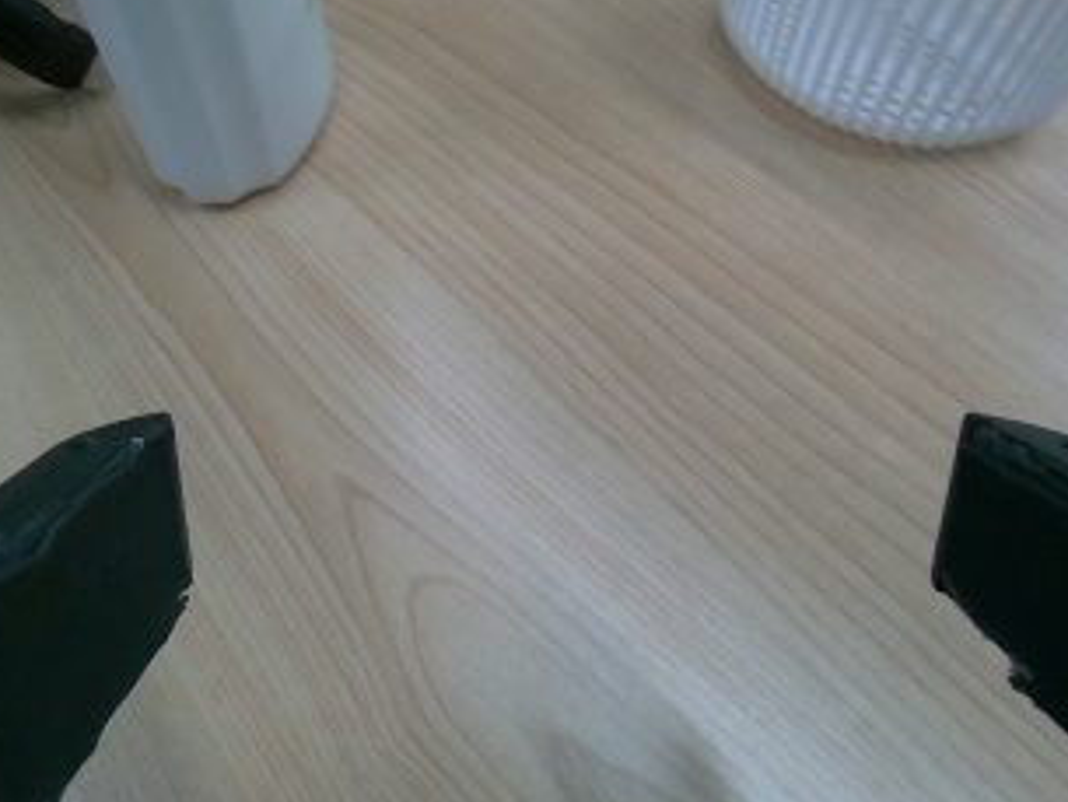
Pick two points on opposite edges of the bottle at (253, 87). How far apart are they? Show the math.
Actual span ≈ 6.6 cm
Opposite edges: (117, 87), (330, 87)
Span in the image = 330 − 117 = 213 px
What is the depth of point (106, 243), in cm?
22.9
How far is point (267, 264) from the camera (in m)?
0.222
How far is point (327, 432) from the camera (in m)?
0.188
